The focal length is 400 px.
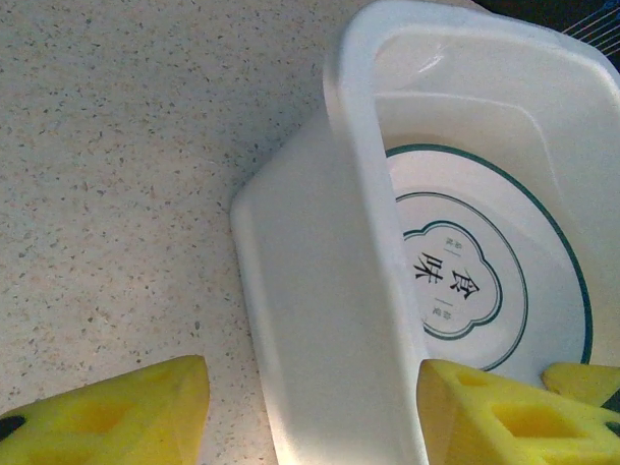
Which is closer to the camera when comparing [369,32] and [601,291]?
[369,32]

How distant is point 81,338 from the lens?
8.97 inches

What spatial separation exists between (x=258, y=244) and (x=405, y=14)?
0.149m

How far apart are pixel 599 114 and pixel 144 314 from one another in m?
0.313

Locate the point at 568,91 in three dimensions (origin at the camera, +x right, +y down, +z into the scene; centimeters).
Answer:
(16.0, -8.7, 24.4)

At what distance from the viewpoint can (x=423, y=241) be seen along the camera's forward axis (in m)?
0.250

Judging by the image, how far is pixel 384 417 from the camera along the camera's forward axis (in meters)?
0.151

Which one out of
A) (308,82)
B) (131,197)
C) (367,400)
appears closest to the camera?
(367,400)

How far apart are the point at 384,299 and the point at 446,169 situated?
172mm

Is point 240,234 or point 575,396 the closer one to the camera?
point 575,396

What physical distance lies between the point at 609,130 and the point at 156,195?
294mm

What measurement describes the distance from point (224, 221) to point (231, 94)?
10.1 cm

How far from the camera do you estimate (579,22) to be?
548 millimetres

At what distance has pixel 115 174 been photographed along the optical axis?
9.96 inches

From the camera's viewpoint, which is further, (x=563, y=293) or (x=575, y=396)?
(x=563, y=293)

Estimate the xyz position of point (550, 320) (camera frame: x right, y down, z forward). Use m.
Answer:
(0.159, 0.058, 0.261)

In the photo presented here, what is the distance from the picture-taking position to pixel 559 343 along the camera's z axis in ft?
0.849

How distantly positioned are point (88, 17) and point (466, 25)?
241 mm

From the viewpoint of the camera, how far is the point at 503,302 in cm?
25.6

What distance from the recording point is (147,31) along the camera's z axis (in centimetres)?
28.0

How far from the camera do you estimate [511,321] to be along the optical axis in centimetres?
25.3

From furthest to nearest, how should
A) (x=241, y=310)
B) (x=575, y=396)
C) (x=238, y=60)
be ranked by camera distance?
(x=238, y=60)
(x=241, y=310)
(x=575, y=396)

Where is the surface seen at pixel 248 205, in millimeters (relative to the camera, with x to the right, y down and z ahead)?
(-39, -17, 253)
